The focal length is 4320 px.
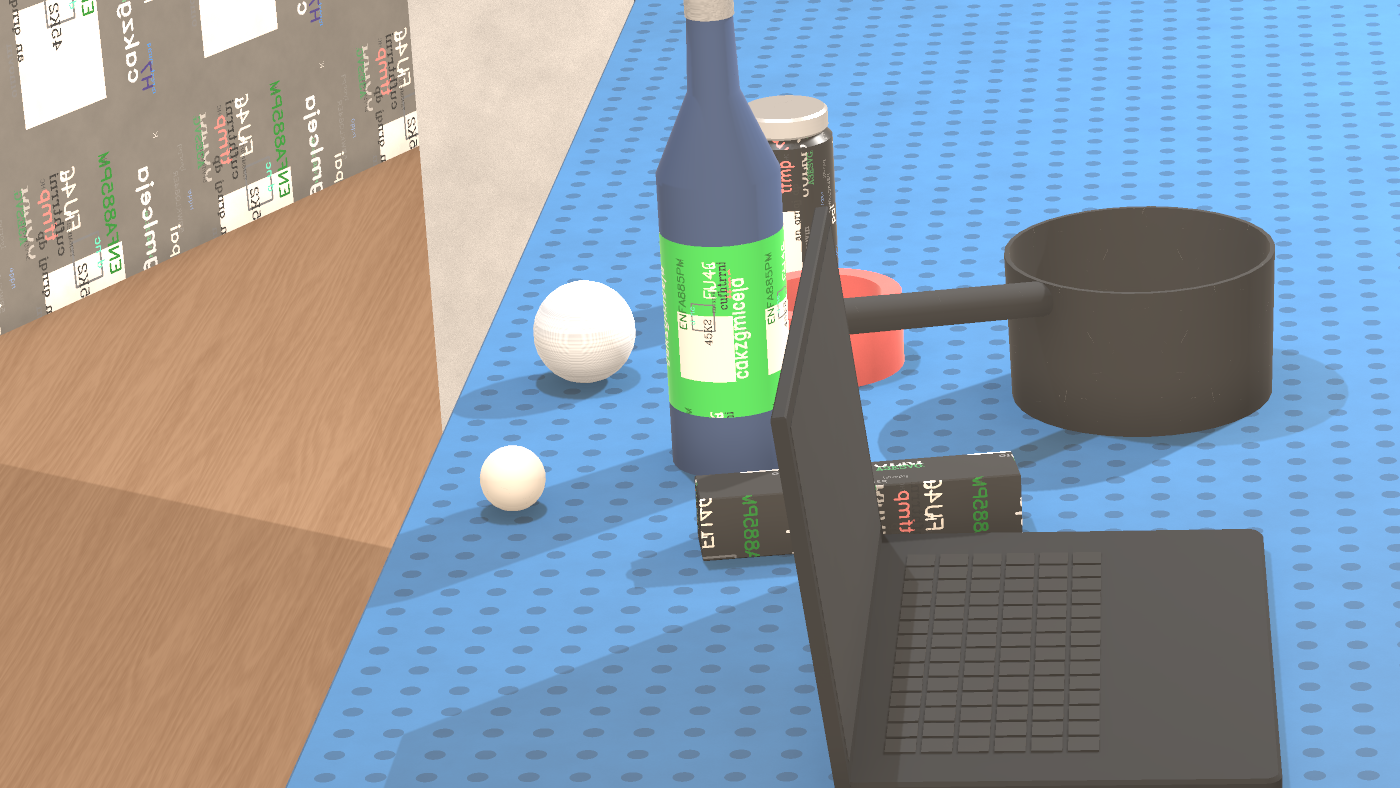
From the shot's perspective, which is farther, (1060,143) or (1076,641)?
(1060,143)

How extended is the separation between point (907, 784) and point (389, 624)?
388 mm

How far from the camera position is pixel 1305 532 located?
2.52m

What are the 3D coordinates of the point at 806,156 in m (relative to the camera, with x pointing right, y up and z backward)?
(0.071, 0.159, -2.900)

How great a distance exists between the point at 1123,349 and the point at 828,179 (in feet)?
1.10

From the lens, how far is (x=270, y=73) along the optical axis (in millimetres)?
6146

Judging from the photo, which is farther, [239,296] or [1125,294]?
[239,296]

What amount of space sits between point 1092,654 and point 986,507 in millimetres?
205

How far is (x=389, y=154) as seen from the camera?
21.016ft

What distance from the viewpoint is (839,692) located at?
221.7 centimetres

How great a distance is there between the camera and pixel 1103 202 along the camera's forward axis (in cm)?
311.4

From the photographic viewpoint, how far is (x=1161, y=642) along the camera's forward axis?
92.89 inches

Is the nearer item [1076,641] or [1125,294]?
[1076,641]

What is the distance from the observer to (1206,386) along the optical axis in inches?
105.27

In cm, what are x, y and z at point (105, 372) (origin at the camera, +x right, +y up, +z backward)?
(-77.0, 2.8, -560.5)

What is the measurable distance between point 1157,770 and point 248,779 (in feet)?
7.67

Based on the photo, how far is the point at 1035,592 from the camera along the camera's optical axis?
95.77 inches

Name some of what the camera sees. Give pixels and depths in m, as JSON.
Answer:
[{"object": "pot", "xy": [1120, 336], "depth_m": 2.656}, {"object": "ball", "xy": [584, 331], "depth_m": 2.783}]
